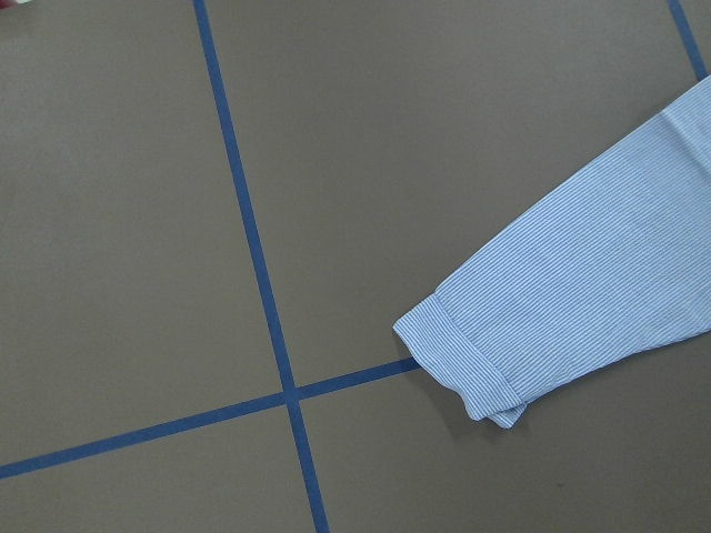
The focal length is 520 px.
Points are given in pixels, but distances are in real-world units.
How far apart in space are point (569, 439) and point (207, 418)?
0.282m

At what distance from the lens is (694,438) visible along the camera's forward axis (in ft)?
1.293

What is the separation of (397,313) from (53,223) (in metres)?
0.297

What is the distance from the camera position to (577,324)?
40.7cm

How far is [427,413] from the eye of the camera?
404 millimetres

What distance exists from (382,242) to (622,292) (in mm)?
195

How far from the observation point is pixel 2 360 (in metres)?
0.419

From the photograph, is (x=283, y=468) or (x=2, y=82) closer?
(x=283, y=468)

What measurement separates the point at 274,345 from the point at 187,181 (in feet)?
0.516

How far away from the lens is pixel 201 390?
0.411 metres

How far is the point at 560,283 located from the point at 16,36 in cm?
51.9

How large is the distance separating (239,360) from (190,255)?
95 mm

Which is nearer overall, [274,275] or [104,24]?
[274,275]

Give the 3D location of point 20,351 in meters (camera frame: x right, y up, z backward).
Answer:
(-0.273, -0.067, -0.419)

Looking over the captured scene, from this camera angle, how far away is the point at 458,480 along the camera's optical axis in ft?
1.299

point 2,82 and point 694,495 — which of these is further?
point 2,82

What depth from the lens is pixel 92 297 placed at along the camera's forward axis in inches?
16.68

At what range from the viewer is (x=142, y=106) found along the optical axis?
44.6cm

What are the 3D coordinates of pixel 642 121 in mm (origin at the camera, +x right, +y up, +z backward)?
(240, 124, -431)

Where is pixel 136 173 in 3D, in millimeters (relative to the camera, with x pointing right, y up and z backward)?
(-186, 81, -437)

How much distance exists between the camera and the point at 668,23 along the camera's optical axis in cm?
44.3
